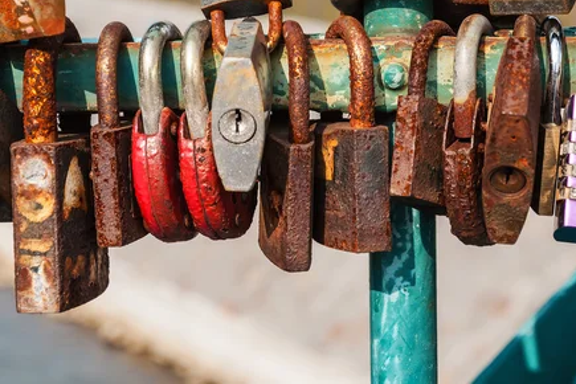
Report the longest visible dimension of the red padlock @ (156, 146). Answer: ~76 mm
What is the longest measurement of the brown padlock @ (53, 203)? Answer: ~97 mm
